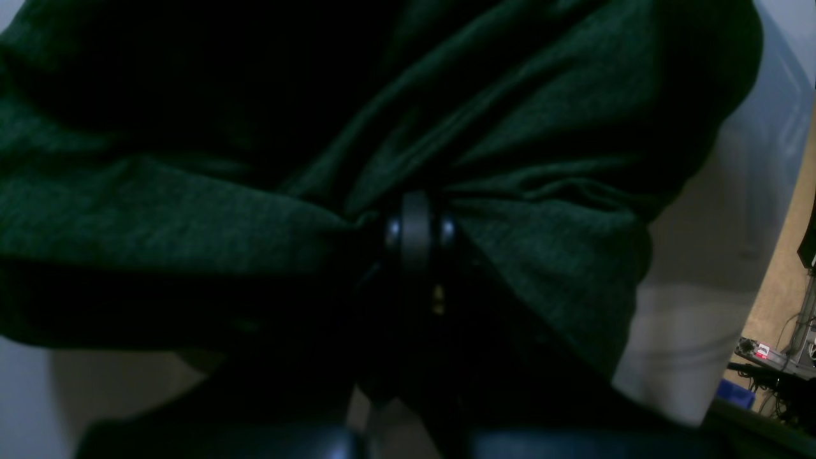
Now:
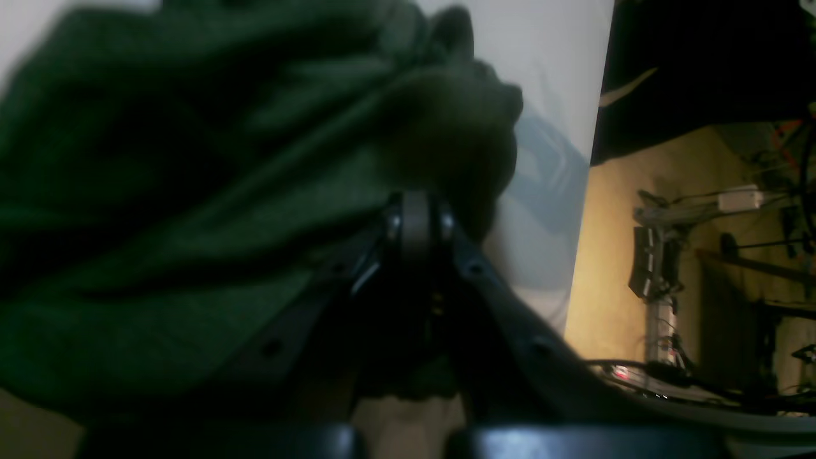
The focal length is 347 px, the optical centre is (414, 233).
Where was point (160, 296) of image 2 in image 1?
[224, 265]
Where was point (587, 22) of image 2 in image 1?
out of view
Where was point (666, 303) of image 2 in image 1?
out of view
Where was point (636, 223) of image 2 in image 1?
out of view
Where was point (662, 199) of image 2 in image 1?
out of view
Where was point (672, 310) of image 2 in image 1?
out of view
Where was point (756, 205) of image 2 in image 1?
out of view
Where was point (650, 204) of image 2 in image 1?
out of view
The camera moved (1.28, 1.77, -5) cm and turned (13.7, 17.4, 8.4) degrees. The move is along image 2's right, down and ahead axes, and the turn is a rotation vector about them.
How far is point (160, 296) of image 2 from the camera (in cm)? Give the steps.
In image 1: (224, 265)
Lens distortion: small
Corrected for the turn = (224, 265) rotated by (-13.7, -17.4, -8.4) degrees = (47, 422)
Parallax in y = 422 − 296 = 126 px
Pixels from centre = 422 − 233 = 189 px
Depth = (focal length × move down − pixels from centre × move ahead) / parallax = (347 × 1.77 − 189 × (-5)) / 126 = (614.19 − (-945)) / 126 = 1559.19 / 126 = 12.4 cm
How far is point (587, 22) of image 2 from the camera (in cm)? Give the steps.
In image 1: out of view, so can't triangulate
Depth by eye ≈ 34.4 cm
